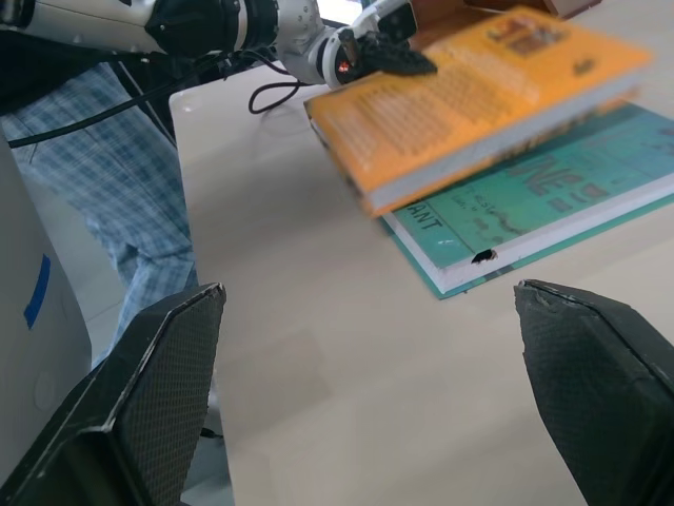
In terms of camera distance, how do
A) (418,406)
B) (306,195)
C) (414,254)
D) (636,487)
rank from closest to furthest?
(636,487) → (418,406) → (414,254) → (306,195)

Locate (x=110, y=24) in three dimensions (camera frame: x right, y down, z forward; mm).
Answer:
(-162, -167, 299)

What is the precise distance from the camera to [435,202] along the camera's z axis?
30.1 centimetres

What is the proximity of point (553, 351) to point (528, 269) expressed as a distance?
0.215 metres

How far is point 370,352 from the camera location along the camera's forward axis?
257mm

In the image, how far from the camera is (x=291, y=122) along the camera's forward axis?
513 millimetres

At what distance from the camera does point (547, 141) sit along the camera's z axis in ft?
1.066

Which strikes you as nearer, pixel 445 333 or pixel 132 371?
pixel 132 371

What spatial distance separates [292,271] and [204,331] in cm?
23.6

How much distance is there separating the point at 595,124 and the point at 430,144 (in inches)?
5.60

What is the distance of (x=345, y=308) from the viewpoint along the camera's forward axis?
0.941ft

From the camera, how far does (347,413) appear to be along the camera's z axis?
231mm

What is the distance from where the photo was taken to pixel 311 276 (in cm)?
31.5

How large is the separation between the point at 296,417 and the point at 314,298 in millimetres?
88

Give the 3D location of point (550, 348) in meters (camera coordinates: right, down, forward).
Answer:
(0.045, 0.019, 0.084)

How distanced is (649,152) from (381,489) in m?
0.287

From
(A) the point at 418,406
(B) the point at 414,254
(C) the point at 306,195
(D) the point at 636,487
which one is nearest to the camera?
(D) the point at 636,487

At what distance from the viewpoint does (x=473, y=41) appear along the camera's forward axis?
0.373 metres

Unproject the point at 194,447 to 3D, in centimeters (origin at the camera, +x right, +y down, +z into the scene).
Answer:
(-2.6, 3.7, 7.8)

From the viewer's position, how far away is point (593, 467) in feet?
0.229

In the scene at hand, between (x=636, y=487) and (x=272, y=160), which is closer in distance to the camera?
(x=636, y=487)

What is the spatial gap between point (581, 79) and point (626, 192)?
0.312 ft

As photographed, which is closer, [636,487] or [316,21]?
[636,487]
